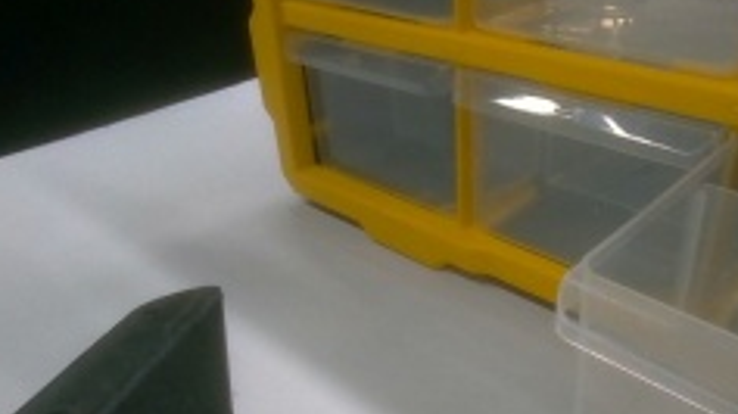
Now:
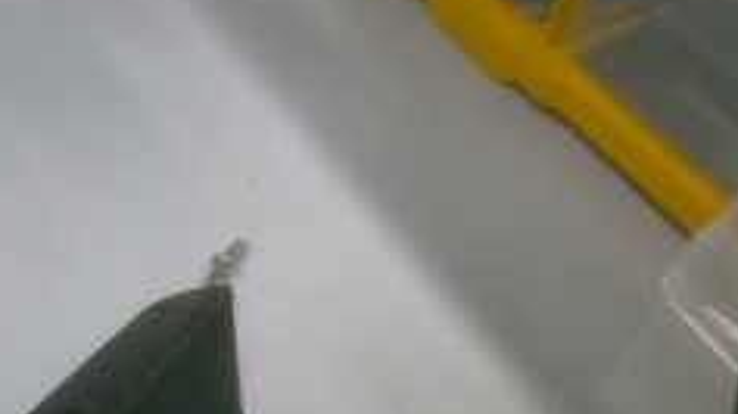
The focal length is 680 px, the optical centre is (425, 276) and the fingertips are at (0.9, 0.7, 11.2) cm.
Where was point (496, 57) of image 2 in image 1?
[425, 248]
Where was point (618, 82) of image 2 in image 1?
[530, 239]
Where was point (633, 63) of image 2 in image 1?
[541, 223]
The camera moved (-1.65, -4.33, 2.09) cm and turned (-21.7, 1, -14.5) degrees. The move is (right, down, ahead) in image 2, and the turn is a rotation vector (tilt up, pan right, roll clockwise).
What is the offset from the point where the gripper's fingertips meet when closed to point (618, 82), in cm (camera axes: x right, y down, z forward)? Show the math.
Same point in image 1: (530, 239)
Lens distortion: small
Corrected for the turn = (530, 239) rotated by (21.7, -1, 14.5) degrees = (568, -5)
Parallax in y = -5 - 82 = -87 px
Pixels from centre = -5 - 276 = -281 px
Depth = (focal length · move down - pixels from centre · move ahead) / parallax = (680 · (-4.33) - (-281) · 2.09) / (-87) = (-2944.4 - (-587.29)) / (-87) = -2357.11 / (-87) = 27.1 cm
Right of the camera = (x - centre x) · depth / focal length = (618 - 425) · 27.1 / 680 = 7.7 cm
Down from the camera = (y - centre y) · depth / focal length = (82 - 276) · 27.1 / 680 = -7.7 cm
From the fingertips = (right, down, depth) - fingertips = (7.7, -7.7, 27.1) - (0.9, 0.7, 11.2) = (6.8, -8.4, 15.9) cm
Would closing now pinch that exact spot? no
